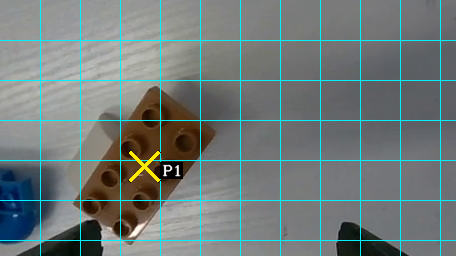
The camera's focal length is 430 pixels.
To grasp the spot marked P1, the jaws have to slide left.
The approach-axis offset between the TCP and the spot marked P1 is 3.5 cm.
